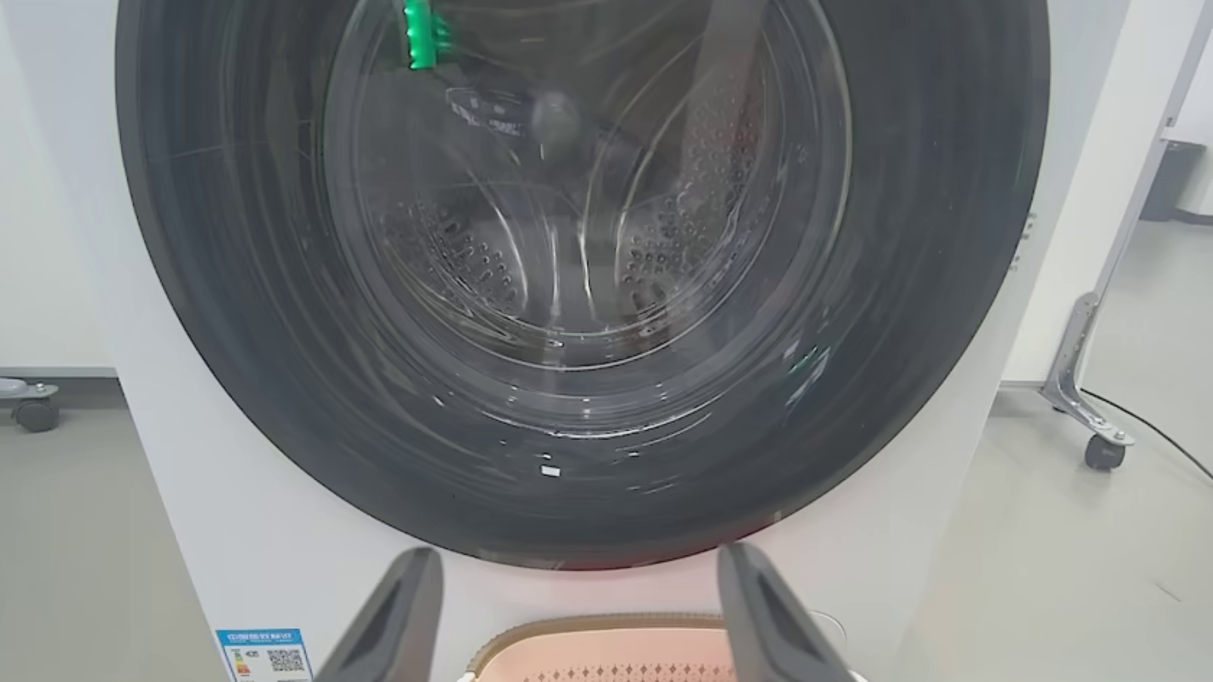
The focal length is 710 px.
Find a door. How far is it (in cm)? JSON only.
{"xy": [222, 296], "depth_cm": 36.1}
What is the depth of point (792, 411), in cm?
41.8
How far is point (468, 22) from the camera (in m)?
0.362
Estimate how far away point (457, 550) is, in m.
0.452
